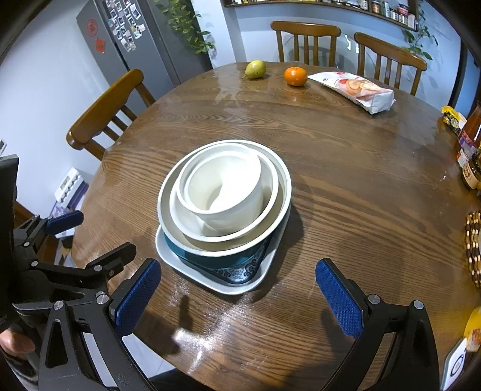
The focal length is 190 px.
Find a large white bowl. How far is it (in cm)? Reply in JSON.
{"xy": [197, 247], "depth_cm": 17.1}
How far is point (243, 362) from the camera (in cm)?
15.4
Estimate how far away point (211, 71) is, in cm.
57.6
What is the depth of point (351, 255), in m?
0.191
